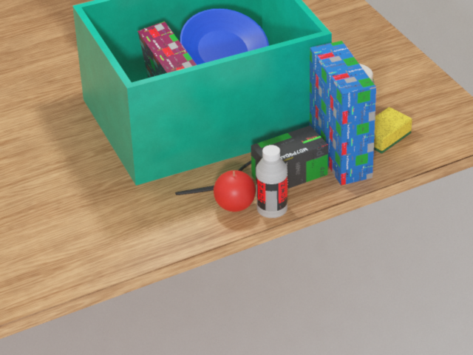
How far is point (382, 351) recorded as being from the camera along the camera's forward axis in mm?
3225

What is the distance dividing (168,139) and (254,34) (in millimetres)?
308

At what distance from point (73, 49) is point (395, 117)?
71.6cm

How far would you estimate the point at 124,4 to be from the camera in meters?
2.799

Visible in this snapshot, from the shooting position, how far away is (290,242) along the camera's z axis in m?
3.518

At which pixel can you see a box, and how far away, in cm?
[296,155], 263.2 cm

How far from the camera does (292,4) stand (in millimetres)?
2778

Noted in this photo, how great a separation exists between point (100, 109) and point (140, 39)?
0.154 meters

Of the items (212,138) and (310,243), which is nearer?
(212,138)

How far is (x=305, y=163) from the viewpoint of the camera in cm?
265.4

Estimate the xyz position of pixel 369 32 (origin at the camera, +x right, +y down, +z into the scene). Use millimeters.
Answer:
(279, -304, 3065)

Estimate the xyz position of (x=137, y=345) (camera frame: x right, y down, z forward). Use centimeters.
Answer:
(-22.2, 37.6, 326.0)

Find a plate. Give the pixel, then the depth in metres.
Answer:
[220,35], 2.820 metres

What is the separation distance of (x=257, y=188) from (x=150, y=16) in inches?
18.33

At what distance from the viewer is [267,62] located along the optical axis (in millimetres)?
2648

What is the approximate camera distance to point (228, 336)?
327.6 centimetres

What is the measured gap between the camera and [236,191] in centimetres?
257.7

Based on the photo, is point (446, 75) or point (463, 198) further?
point (463, 198)

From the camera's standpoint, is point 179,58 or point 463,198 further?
point 463,198
